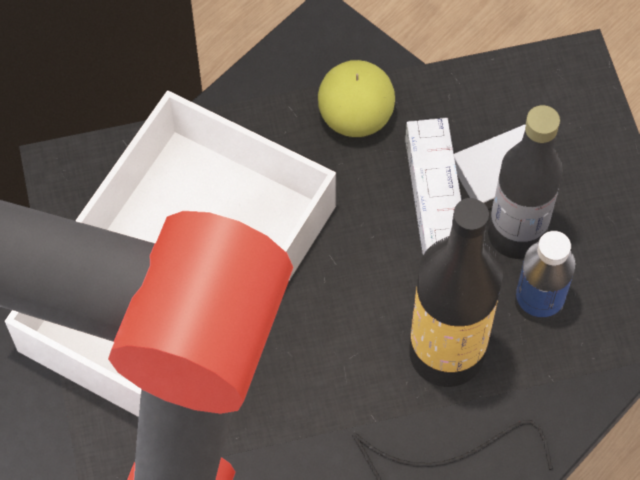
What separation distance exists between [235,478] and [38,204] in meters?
0.37

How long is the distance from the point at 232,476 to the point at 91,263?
47.0 cm

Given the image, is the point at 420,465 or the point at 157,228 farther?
the point at 157,228

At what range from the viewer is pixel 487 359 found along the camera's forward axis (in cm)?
164.1

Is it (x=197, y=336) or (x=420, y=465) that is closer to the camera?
(x=197, y=336)

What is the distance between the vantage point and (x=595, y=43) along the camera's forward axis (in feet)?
5.94

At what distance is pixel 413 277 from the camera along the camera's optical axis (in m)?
1.68

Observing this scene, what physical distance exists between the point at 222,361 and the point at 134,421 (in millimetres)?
677

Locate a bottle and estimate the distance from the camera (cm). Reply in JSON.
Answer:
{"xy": [527, 186], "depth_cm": 156.1}

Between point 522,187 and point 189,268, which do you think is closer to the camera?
point 189,268

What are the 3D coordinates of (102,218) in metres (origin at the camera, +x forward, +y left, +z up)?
(1.676, 0.224, 0.022)

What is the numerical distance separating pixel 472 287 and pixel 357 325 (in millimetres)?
238

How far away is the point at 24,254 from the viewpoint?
1023 millimetres

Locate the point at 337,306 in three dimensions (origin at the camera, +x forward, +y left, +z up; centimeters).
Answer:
(166.7, -1.8, -6.8)

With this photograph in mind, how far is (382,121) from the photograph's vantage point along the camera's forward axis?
67.59 inches

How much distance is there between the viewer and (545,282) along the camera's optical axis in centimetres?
157.8

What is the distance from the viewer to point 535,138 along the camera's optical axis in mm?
1503

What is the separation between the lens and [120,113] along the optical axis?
2233 mm
